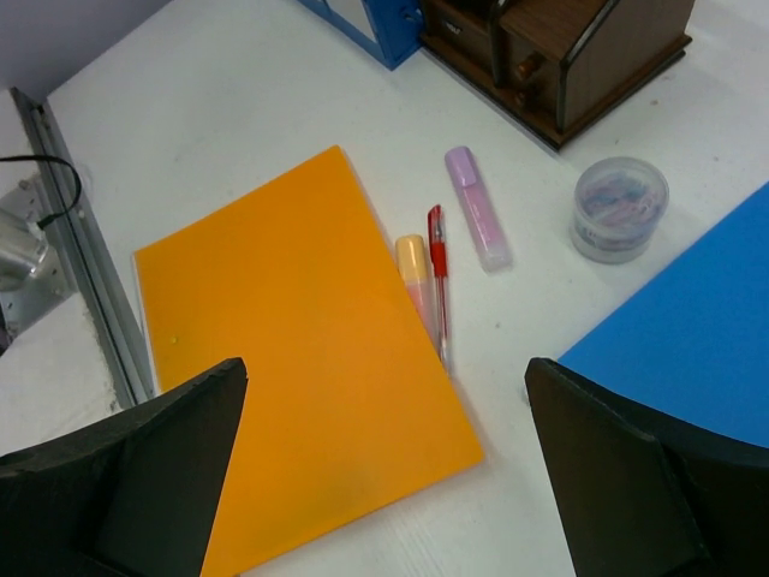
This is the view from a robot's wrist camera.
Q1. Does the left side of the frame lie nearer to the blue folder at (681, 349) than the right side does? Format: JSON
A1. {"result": "no"}

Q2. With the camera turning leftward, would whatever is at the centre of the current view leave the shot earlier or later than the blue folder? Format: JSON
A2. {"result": "later"}

